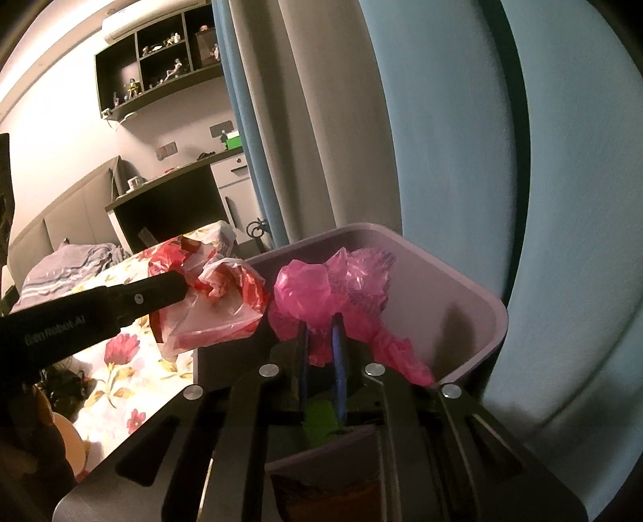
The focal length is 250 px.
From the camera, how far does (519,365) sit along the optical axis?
0.356 ft

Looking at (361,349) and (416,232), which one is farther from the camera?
(416,232)

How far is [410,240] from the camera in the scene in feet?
0.834

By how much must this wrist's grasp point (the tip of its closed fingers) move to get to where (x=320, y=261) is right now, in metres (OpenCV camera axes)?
(0.000, -0.038, 0.181)

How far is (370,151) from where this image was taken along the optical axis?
252mm

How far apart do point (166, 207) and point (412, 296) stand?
62.52 inches

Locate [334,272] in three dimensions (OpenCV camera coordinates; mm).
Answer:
(7, 5, 122)

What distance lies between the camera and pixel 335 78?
0.712 feet

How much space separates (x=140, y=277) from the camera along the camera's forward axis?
42.2cm

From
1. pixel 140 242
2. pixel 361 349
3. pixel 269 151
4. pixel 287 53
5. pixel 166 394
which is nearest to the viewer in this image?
pixel 361 349

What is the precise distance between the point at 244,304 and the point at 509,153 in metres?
0.179

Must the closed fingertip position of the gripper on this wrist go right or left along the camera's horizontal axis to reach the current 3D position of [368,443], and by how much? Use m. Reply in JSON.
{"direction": "right", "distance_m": 0.026}

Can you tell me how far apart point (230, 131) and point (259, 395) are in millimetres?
1912

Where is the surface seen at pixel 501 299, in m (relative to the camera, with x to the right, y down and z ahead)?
(0.143, 0.029, 0.157)

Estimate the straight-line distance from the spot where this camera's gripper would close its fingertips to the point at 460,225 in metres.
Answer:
0.137

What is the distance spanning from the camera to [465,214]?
163mm

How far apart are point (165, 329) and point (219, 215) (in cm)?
138.9

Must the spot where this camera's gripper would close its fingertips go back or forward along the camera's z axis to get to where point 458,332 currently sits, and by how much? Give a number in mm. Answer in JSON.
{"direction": "forward", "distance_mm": 60}

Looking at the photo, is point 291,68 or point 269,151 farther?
point 269,151

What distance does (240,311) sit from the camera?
12.7cm

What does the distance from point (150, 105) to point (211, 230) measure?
161.4cm

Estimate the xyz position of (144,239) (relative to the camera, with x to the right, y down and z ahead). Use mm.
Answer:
(-1159, -158, 1334)

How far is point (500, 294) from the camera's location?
0.510 ft

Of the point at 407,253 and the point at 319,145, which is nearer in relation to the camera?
the point at 407,253

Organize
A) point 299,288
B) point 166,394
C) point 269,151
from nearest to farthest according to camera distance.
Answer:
point 299,288 < point 166,394 < point 269,151

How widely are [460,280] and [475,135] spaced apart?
11.6 cm

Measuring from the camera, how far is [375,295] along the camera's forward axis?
0.119 meters
